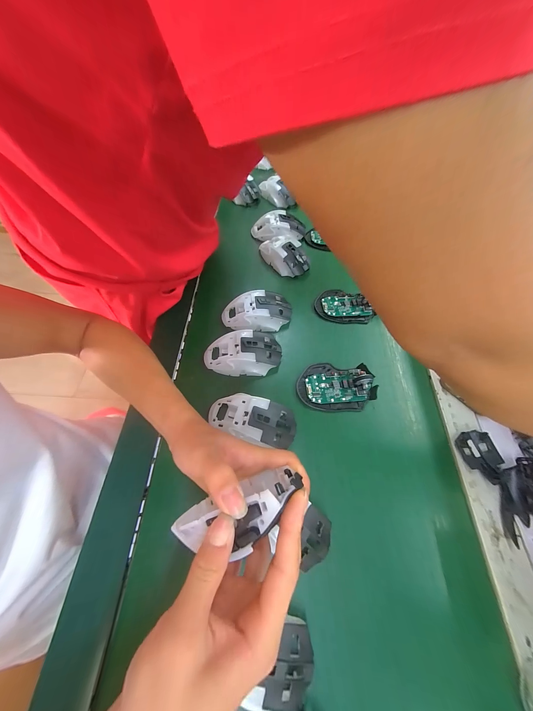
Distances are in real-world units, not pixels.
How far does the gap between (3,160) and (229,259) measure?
34.8 centimetres

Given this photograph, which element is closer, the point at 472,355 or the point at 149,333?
the point at 472,355

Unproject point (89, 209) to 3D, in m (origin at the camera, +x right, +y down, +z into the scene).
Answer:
(-0.158, -0.131, 0.206)

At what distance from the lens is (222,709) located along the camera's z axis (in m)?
0.119

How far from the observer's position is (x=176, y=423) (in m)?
0.232

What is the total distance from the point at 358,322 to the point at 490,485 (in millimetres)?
283

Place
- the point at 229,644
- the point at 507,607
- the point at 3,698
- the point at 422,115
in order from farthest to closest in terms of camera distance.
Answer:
the point at 3,698, the point at 507,607, the point at 229,644, the point at 422,115

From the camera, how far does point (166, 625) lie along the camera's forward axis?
129 mm

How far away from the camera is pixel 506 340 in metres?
0.118

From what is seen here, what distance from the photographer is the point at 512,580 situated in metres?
0.258

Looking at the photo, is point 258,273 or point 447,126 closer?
point 447,126

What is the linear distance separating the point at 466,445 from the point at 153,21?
467 millimetres

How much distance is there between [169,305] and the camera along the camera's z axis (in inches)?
15.34

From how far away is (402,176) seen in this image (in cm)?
8.8

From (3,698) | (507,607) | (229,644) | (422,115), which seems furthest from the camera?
(3,698)

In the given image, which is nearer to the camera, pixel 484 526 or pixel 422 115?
pixel 422 115

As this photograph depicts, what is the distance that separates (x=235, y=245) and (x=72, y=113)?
1.251ft

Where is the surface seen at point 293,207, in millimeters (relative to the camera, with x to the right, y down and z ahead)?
(64, -357, 558)

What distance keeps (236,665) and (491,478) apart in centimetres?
35.3

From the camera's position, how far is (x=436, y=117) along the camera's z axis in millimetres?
70

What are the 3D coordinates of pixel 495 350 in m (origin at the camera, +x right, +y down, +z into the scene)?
(0.122, -0.003, 0.123)

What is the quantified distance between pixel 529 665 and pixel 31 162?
620 mm

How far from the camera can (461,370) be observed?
0.472 feet
